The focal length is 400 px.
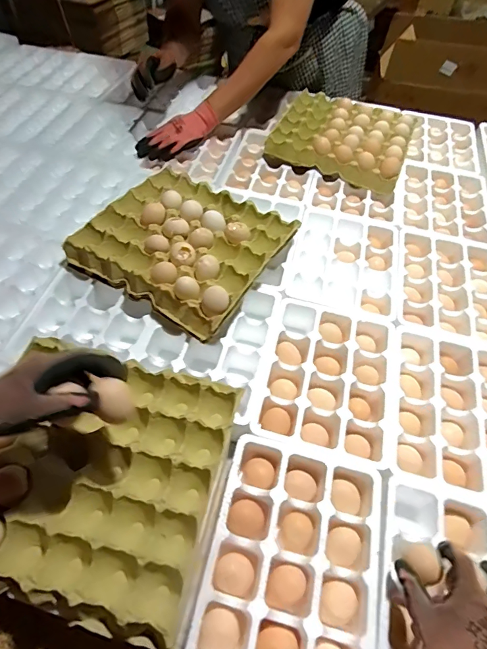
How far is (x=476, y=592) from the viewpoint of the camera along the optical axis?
37.1 centimetres

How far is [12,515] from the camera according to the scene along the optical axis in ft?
1.377

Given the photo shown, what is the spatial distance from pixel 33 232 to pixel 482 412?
2.542ft

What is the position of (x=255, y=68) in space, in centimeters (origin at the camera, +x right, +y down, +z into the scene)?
(2.5, -54.2, 84.9)

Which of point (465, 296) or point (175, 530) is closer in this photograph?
point (175, 530)

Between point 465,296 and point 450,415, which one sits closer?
point 450,415

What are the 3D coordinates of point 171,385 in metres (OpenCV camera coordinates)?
(-0.096, 0.081, 0.531)

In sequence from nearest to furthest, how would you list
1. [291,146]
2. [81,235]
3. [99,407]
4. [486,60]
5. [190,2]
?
[99,407] → [81,235] → [291,146] → [190,2] → [486,60]

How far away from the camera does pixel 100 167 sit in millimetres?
822

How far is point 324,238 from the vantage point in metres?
0.772

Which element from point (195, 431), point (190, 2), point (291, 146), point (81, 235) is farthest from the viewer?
point (190, 2)

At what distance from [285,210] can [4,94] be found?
2.349 ft

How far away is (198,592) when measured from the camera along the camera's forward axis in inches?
16.49

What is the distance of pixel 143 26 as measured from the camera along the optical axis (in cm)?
125.7

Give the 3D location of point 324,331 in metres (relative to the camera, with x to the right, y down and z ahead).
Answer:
(0.132, 0.011, 0.667)

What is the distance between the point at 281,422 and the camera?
58.3 centimetres

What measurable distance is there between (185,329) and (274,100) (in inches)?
31.29

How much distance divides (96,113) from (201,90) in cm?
28.4

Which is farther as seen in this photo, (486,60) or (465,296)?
(486,60)

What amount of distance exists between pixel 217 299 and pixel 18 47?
990mm

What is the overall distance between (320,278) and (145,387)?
1.181 ft

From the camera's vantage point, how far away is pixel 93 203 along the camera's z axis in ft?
2.543

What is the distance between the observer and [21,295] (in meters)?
0.638
